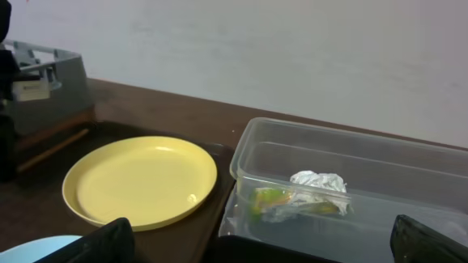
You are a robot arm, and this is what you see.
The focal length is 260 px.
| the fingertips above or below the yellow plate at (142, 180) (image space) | below |
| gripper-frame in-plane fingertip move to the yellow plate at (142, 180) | left: 15.8 cm, then down: 12.3 cm |
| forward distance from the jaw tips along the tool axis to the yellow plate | 23.3 cm |
